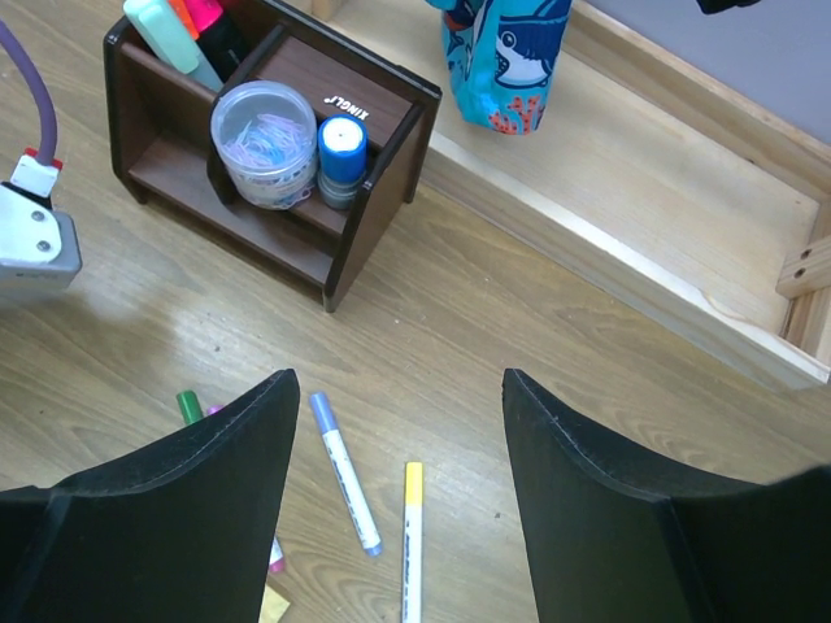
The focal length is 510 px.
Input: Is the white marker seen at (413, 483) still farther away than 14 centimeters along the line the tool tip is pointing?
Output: No.
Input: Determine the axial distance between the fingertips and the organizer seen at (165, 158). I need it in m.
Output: 0.252 meters in the pointing direction.
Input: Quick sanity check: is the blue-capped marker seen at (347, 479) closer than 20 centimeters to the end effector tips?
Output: No.
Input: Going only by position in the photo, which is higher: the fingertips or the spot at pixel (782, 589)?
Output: In the photo, the fingertips appear higher than the spot at pixel (782, 589).
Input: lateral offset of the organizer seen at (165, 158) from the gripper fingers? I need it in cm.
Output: 18.1 centimeters to the left.
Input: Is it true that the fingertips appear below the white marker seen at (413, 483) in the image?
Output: No.
